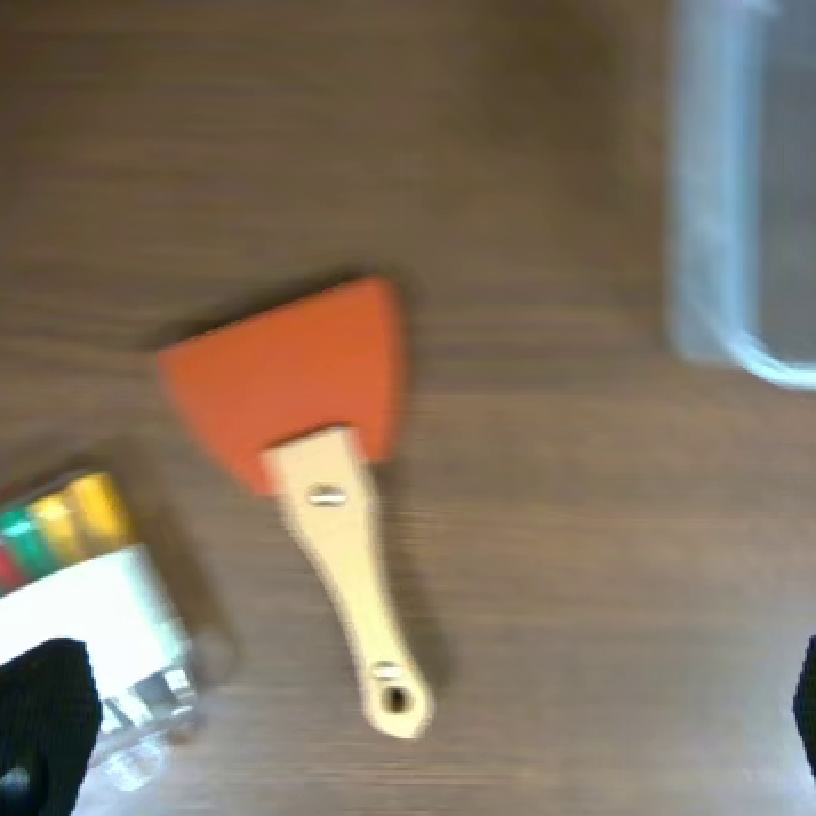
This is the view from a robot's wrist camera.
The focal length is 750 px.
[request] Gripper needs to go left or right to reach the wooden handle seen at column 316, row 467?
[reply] Left.
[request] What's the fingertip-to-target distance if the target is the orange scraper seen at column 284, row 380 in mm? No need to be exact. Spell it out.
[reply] Two hundred twenty-one millimetres.
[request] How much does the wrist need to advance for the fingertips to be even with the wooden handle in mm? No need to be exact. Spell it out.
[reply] One hundred eighty-seven millimetres.
